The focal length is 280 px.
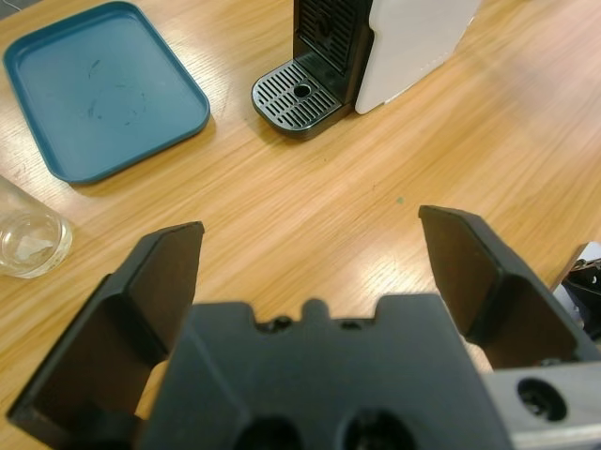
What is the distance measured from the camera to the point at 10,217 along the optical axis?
188 mm

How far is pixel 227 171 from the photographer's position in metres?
0.291

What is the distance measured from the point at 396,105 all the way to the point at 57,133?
379 millimetres

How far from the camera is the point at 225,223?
0.273 meters

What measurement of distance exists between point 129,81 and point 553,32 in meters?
0.623

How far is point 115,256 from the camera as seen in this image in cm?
25.3

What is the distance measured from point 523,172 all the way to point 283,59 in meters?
0.320

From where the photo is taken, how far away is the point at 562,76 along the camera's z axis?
387 mm

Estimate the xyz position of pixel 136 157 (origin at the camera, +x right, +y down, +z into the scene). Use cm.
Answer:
(-17.0, -8.6, 27.8)

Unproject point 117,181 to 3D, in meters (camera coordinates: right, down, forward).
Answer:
(-0.188, -0.062, 0.277)

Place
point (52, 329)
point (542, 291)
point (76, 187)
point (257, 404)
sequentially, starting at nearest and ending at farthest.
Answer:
point (257, 404) → point (542, 291) → point (52, 329) → point (76, 187)

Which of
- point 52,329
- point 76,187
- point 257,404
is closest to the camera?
point 257,404

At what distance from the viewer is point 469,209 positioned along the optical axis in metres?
0.301

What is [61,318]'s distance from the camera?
23.2 centimetres

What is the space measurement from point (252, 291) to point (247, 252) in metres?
0.037

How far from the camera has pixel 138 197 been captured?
0.273 metres

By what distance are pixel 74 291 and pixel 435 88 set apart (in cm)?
45.2

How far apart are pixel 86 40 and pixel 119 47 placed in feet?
0.143

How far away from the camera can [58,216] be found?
246 millimetres

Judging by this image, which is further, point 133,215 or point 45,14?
point 45,14

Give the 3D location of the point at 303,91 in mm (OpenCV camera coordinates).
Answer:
(-3, -167, 306)

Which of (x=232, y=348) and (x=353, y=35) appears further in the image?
(x=353, y=35)

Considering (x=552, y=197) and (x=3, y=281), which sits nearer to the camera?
(x=3, y=281)
